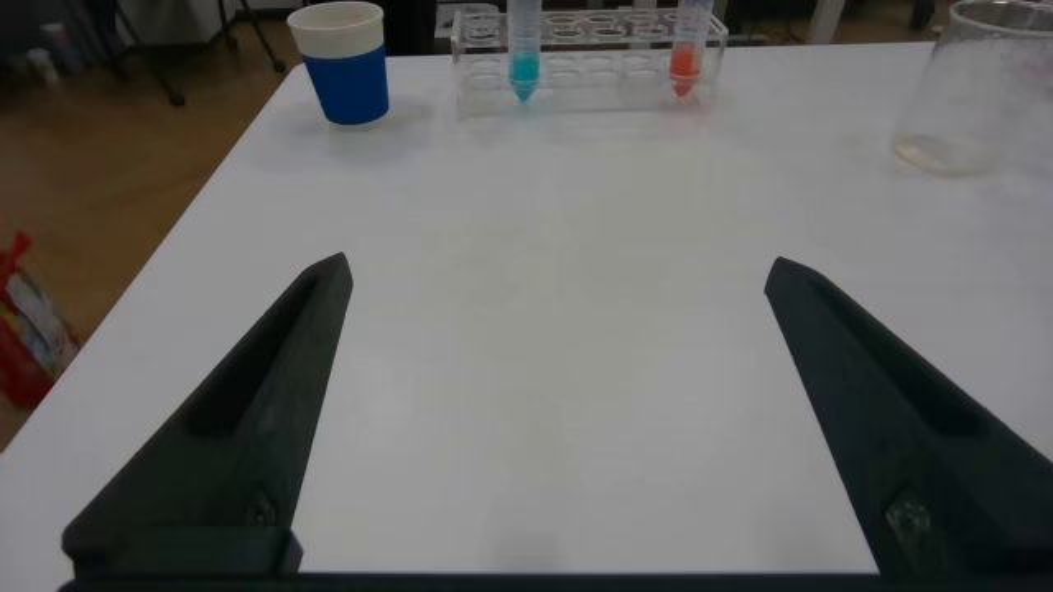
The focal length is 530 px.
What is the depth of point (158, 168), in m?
1.864
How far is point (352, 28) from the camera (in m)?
0.416
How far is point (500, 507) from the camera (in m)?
0.231
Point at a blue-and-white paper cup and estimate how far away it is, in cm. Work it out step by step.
Position in the image: (356, 81)
Opposite edges: (306, 65), (383, 60)
Size in pixels = sqrt((383 - 306)^2 + (65 - 60)^2) = 77 px
Actual size: about 6.3 cm
Distance = focal length * actual size / size in pixels = 530 * 6.3 / 77 = 43.4 cm
